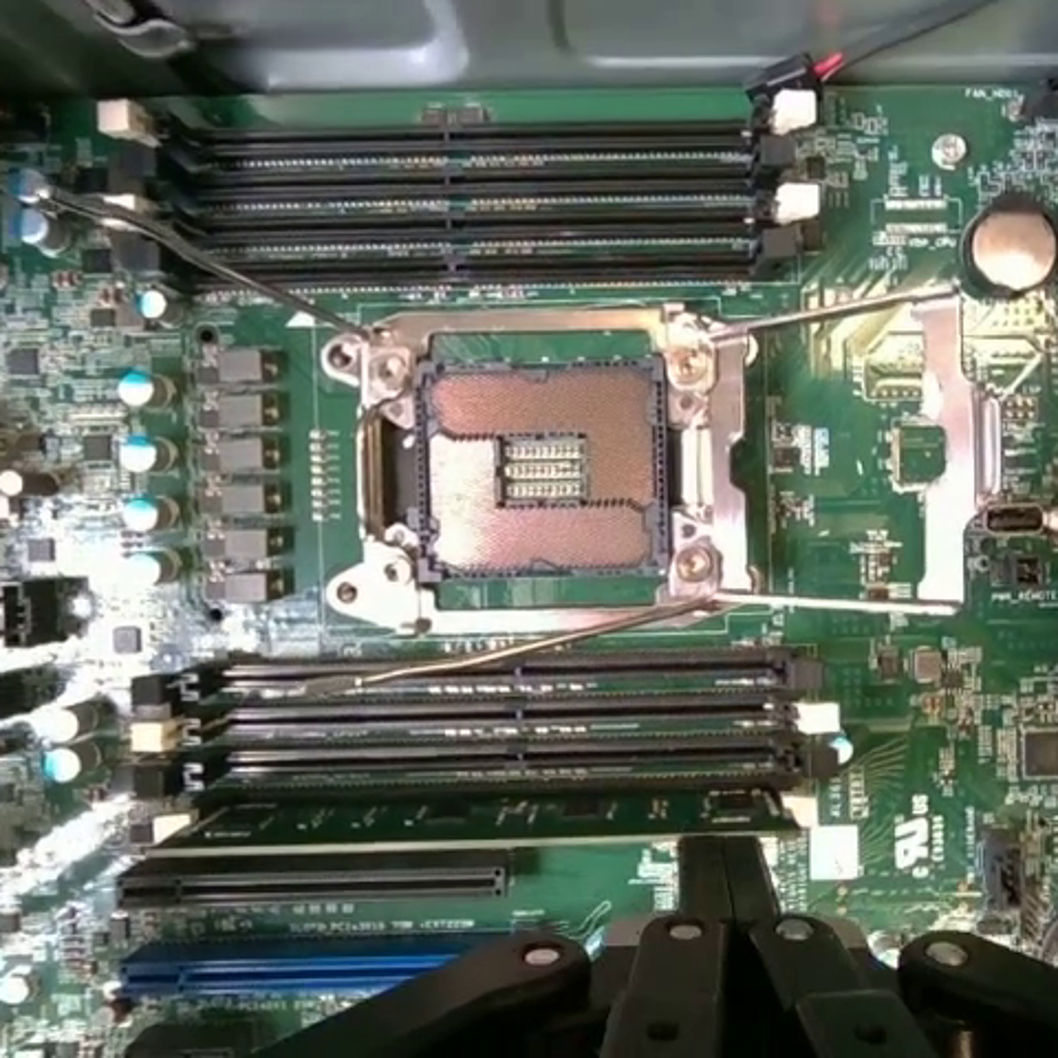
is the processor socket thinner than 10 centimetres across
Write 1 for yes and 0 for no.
1

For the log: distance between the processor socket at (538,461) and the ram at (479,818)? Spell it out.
Eight centimetres

